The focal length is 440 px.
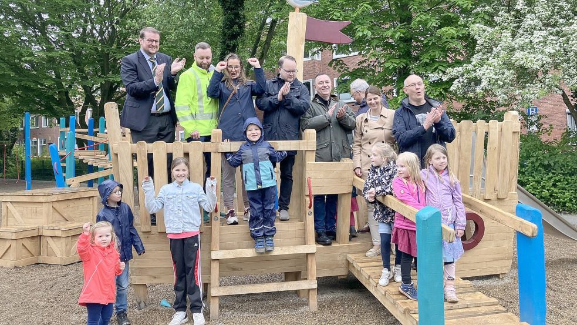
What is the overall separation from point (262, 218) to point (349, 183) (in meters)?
1.02

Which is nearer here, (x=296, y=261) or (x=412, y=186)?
(x=412, y=186)

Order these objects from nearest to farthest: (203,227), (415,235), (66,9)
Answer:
(415,235) < (203,227) < (66,9)

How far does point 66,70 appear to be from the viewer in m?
17.4

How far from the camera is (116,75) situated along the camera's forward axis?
17719 mm

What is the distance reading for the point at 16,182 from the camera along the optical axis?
22.9 metres

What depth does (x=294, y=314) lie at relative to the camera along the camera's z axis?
4398 mm

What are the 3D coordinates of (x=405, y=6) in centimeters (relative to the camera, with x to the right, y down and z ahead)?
(323, -430, 1205)

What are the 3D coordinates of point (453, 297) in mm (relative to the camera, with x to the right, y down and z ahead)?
(1366, 1118, 3611)

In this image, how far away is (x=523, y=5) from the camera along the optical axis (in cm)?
1036

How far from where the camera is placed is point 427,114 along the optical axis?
408 cm

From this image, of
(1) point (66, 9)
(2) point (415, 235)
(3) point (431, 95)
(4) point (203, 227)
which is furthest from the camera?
(1) point (66, 9)

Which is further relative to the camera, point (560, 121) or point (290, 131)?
point (560, 121)

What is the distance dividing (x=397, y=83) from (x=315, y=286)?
852 cm

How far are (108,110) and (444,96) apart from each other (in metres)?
9.31

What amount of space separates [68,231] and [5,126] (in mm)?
19128

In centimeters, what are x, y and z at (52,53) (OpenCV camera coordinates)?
(-869, -402, 1606)

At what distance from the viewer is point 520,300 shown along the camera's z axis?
326 centimetres

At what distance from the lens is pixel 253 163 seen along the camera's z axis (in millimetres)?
4133

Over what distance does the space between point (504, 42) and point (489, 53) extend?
48 cm

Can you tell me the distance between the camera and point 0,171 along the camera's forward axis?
2609 cm

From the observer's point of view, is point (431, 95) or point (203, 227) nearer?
point (203, 227)

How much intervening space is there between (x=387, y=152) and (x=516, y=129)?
7.62 ft
